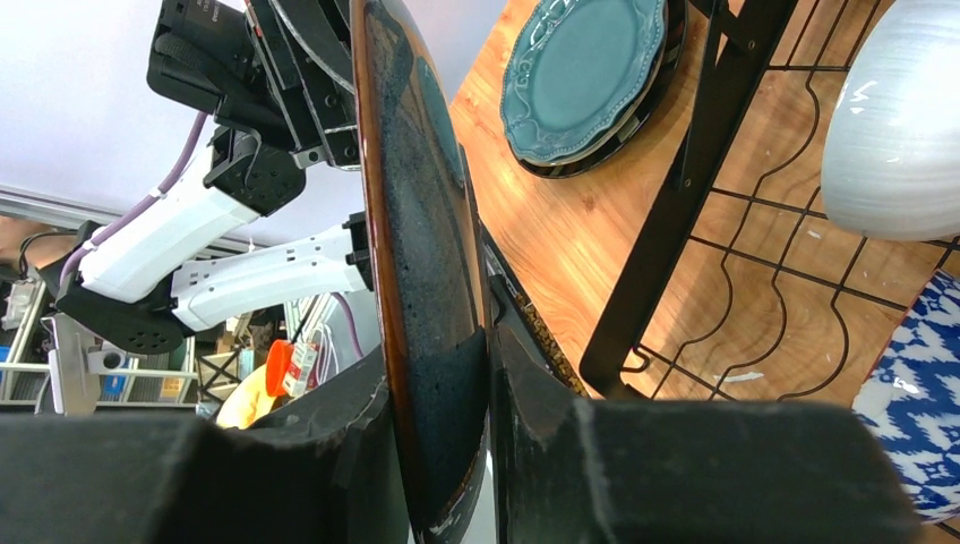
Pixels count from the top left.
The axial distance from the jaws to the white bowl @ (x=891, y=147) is eight centimetres.
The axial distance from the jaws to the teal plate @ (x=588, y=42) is thirty-nine centimetres.
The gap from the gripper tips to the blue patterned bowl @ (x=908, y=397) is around seventeen centimetres.
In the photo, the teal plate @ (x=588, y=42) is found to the right of the gripper.
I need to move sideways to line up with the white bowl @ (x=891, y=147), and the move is seventeen centimetres to the right.
